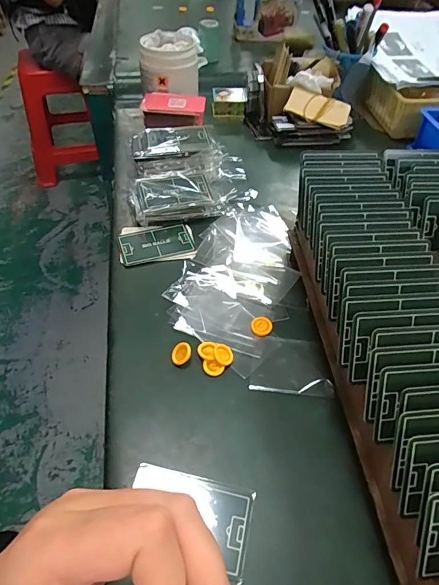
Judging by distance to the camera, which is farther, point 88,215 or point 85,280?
point 88,215

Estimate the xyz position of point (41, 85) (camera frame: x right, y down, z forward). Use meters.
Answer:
(-0.726, -0.843, 1.613)

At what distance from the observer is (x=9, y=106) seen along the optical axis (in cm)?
239.6

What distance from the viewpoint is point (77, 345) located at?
4.082 feet

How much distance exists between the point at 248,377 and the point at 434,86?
564 millimetres

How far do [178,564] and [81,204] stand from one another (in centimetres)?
175.3

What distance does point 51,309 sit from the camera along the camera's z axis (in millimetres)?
1352

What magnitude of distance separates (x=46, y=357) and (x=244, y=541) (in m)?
1.099

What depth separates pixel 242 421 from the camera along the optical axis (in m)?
0.332

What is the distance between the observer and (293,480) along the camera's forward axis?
0.304 meters

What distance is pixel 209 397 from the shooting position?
34.3cm

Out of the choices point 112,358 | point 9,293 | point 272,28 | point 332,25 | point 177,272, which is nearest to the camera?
point 112,358

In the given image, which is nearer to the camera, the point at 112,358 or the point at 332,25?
the point at 112,358

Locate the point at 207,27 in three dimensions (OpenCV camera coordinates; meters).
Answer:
(-0.022, -0.503, 0.749)

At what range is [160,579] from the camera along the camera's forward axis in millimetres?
130

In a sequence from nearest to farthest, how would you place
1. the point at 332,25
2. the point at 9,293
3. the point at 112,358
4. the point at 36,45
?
the point at 112,358
the point at 332,25
the point at 9,293
the point at 36,45

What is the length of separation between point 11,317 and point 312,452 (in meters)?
1.261

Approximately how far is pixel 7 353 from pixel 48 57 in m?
1.133

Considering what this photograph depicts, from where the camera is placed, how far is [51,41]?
1.498m

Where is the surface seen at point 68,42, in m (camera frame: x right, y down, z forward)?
(-0.560, -0.929, 1.470)

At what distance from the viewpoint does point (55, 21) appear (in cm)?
151.1

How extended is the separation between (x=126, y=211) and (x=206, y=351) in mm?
239

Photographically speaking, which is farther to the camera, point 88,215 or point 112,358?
point 88,215
